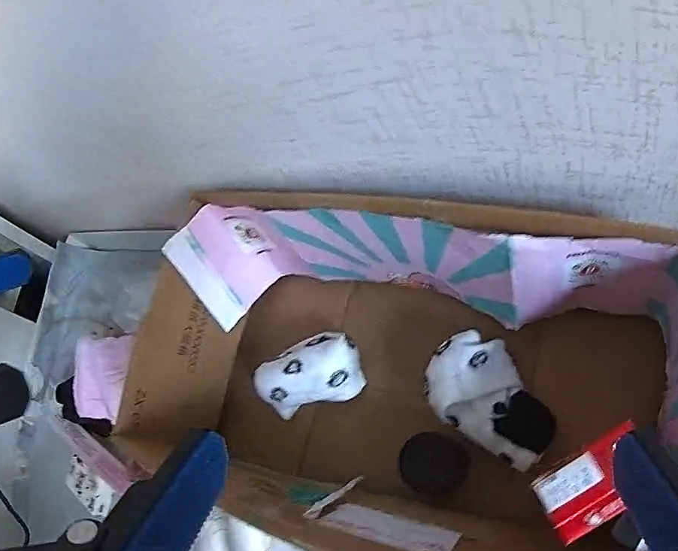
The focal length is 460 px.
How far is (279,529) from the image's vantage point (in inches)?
7.36

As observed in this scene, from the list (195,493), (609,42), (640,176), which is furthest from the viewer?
(640,176)

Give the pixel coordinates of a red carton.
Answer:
(582, 491)

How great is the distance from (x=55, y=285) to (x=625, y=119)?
1.910ft

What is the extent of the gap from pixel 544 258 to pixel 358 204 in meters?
0.102

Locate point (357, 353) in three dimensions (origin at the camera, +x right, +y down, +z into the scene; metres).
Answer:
(0.012, 0.052, 0.308)

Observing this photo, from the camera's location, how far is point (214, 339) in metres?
0.330

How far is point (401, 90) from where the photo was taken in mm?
184

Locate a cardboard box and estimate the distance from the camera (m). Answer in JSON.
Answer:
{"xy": [177, 360], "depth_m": 0.302}

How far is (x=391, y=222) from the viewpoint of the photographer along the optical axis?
245mm

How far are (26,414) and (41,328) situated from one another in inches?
4.38

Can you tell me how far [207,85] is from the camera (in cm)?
20.9

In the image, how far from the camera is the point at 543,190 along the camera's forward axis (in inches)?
8.52

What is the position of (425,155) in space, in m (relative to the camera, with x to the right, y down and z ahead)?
(0.041, -0.060, 0.220)

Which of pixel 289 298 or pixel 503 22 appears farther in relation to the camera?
pixel 289 298

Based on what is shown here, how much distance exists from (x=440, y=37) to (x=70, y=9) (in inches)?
7.09

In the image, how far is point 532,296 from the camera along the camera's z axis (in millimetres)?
231

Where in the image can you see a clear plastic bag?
(77, 301)

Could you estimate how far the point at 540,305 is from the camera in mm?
236
